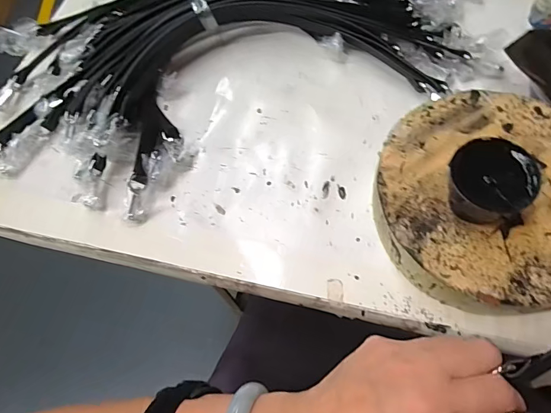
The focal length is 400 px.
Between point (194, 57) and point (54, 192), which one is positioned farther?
point (194, 57)

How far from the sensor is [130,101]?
1.484ft

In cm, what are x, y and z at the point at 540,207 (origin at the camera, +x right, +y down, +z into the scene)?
(21.8, 0.0, 31.8)

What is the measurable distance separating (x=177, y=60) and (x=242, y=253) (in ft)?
0.859

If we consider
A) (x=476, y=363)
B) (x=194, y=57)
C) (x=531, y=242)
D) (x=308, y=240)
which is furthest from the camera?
(x=194, y=57)

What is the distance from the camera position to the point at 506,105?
14.21 inches

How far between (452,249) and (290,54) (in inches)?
12.08

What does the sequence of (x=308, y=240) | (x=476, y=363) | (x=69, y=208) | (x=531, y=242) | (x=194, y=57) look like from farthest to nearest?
(x=194, y=57)
(x=69, y=208)
(x=308, y=240)
(x=531, y=242)
(x=476, y=363)

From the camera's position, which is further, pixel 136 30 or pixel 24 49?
pixel 24 49

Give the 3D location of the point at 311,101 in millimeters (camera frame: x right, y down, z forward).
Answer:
(43, -122, 460)

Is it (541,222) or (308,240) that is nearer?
(541,222)

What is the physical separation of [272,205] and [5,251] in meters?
1.346

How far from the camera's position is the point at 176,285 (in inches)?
47.84

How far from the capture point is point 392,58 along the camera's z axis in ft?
1.462

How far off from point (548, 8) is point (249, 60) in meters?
0.355

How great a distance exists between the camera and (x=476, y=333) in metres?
0.340

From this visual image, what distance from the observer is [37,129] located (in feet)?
1.557

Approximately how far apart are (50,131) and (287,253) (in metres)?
0.312

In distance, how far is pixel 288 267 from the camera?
0.387 m

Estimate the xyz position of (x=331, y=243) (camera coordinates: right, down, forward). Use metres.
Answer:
(0.055, 0.035, 0.388)

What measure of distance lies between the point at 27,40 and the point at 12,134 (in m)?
0.161

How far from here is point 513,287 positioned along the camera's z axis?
0.299m

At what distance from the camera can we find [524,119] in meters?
0.353
